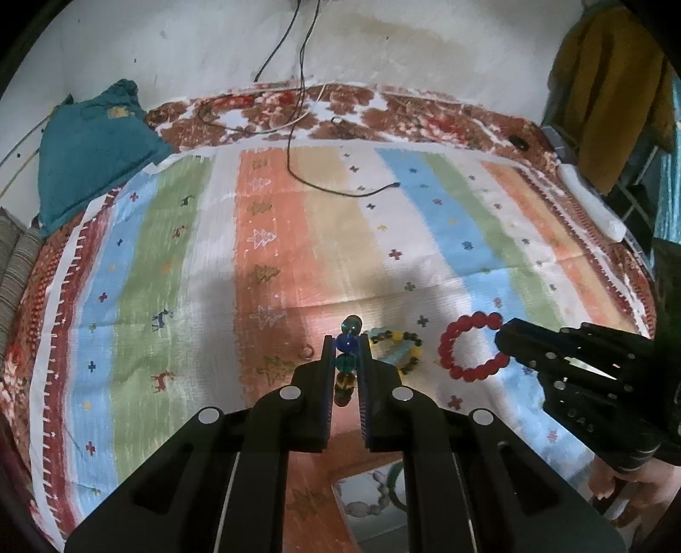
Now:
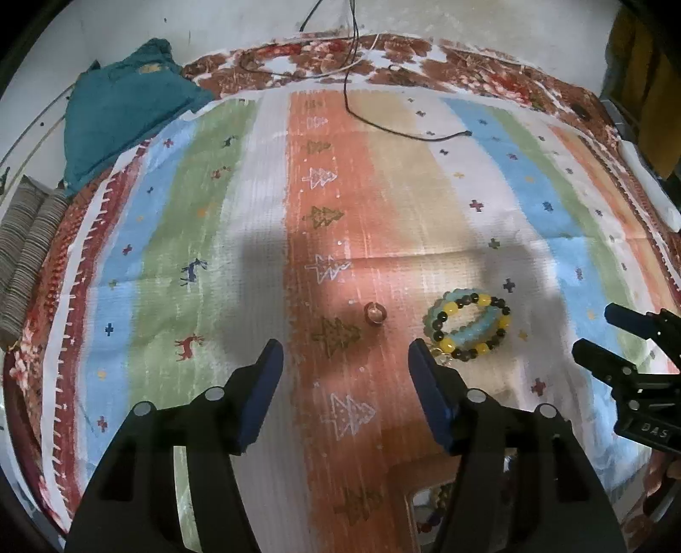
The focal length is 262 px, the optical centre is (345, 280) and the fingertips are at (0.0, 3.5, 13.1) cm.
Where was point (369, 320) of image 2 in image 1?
[301, 356]
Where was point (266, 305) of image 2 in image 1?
[222, 347]
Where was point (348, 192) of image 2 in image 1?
[285, 250]
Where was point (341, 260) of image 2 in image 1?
[278, 310]
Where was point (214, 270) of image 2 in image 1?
[179, 319]
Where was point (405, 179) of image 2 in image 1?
[334, 235]
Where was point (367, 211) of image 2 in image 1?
[300, 267]
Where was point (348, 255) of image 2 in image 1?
[284, 306]
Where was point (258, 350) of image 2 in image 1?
[217, 383]
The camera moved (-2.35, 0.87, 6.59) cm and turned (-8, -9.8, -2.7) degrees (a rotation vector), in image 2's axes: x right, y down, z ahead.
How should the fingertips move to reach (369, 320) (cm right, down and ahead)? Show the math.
Match in image 1: (301, 356)
Lens distortion: too large to triangulate
Estimated depth ≈ 22.5 cm
Right of the camera = (x - centre x) × depth / focal length = (369 - 345) × 22.5 / 262 = 2.1 cm
Down from the camera = (y - centre y) × depth / focal length = (320 - 280) × 22.5 / 262 = 3.4 cm
Offset = (right, down, depth) - fingertips = (2.1, 3.4, 22.5) - (0.0, 3.5, 13.1) = (2.1, -0.1, 9.4) cm
Between the fingers? no
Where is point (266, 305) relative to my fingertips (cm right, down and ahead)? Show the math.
Match in image 1: (222, 347)
Lens distortion: too large to triangulate
Estimated depth ≈ 22.8 cm
Right of the camera ≈ -7.1 cm
Down from the camera ≈ 2.2 cm
Offset = (right, down, depth) - fingertips = (-7.1, 2.2, 22.8) - (0.0, 3.5, 13.1) = (-7.1, -1.3, 9.7) cm
Between the fingers? no
